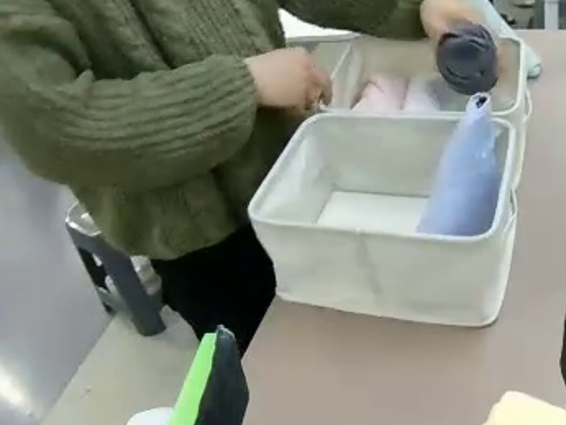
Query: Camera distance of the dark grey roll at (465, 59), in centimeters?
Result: roughly 79.6 cm
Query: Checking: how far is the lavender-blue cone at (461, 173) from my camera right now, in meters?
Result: roughly 0.646 m
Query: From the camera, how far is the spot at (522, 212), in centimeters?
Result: roughly 75.8 cm
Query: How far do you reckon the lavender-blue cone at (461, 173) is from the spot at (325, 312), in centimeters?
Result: roughly 23.5 cm
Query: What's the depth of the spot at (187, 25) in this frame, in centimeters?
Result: roughly 69.8 cm
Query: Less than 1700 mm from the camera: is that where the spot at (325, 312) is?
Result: yes
